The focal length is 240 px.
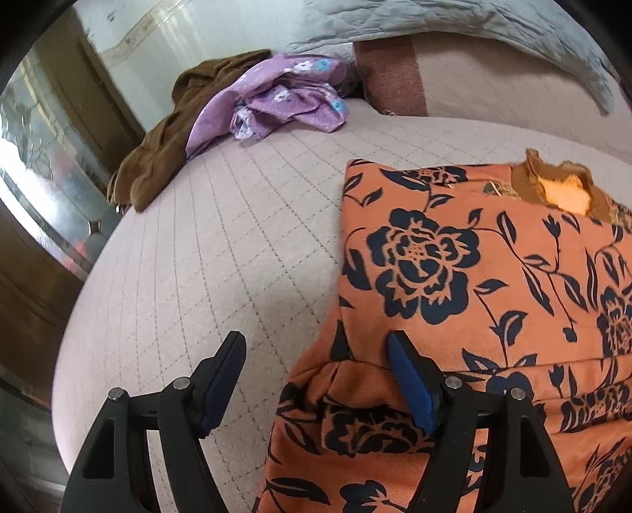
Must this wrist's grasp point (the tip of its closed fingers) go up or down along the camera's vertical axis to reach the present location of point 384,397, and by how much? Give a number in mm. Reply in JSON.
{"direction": "down", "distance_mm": 23}

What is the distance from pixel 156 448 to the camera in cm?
12.1

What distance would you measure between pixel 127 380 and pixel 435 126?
19.05 inches

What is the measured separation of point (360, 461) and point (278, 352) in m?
0.085

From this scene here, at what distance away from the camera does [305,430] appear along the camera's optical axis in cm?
10.0

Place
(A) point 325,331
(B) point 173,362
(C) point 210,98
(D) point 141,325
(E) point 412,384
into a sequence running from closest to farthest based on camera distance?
(E) point 412,384 → (A) point 325,331 → (B) point 173,362 → (D) point 141,325 → (C) point 210,98

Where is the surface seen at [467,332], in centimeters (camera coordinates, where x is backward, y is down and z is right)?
(-10.2, 3.1, 7.7)

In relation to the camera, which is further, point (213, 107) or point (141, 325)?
point (213, 107)

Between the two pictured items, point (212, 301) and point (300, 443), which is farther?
point (212, 301)

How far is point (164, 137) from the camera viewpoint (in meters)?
0.361

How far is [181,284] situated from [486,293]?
0.250m

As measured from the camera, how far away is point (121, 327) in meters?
0.209

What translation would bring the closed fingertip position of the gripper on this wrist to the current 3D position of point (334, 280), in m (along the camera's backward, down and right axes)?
(-0.038, -0.028, 0.013)

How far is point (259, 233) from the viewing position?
0.719 feet

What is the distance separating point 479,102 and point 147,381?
0.574 m

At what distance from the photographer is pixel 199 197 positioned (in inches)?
12.05

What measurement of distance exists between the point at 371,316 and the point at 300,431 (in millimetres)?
68

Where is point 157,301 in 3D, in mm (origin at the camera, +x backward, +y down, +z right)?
(-212, 32, -164)

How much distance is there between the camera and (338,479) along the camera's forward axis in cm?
8.9

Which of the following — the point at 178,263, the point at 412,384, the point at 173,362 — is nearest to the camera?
the point at 412,384

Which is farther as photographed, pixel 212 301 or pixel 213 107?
pixel 213 107

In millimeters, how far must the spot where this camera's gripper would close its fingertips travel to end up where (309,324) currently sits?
25

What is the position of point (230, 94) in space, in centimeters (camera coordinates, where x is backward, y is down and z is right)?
(-27.5, -26.5, -12.6)

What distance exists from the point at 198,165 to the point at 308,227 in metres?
0.305

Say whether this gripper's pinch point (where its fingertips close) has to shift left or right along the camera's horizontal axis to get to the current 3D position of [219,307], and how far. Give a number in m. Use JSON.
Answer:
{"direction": "left", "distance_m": 0.077}

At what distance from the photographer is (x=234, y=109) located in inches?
11.90

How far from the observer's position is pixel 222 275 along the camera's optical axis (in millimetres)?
202
